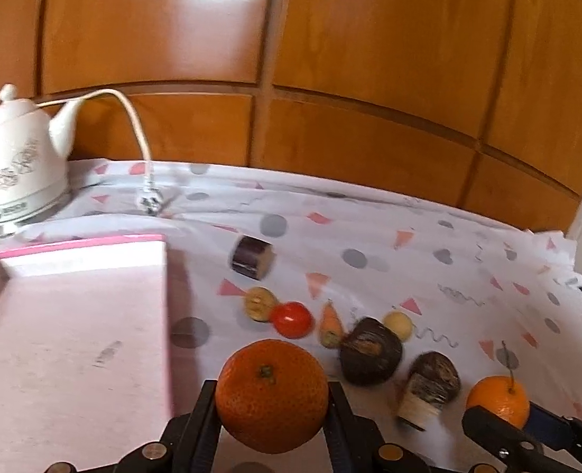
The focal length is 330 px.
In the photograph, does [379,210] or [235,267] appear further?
[379,210]

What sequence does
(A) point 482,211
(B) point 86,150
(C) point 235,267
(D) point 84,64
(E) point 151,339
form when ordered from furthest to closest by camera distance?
(A) point 482,211 > (B) point 86,150 > (D) point 84,64 > (C) point 235,267 > (E) point 151,339

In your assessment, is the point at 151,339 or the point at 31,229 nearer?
the point at 151,339

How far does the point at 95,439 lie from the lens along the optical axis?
12.8 cm

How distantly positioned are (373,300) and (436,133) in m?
0.353

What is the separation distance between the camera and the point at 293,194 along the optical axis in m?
0.473

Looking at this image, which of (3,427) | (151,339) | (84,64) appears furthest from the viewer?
(84,64)

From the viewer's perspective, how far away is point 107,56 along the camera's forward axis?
1.273 feet

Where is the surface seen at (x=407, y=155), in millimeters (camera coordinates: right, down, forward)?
(193, -142, 512)

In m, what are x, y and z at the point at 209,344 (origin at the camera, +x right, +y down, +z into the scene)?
(-0.057, 0.074, 0.212)

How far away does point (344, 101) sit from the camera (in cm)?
47.1

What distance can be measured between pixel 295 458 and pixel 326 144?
1.455 ft

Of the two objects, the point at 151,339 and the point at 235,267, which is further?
the point at 235,267

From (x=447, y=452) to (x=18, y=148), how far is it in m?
0.523

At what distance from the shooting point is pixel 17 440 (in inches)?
4.25

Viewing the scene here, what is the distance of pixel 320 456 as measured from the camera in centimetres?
15.2

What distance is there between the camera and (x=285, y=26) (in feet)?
1.319

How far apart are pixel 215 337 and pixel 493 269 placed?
407 millimetres

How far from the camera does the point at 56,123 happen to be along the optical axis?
33.0 centimetres

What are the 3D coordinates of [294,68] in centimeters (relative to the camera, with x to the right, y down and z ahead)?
(0.8, -25.1, 43.7)

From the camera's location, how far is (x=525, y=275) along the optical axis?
429mm

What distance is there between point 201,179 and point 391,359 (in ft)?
1.193
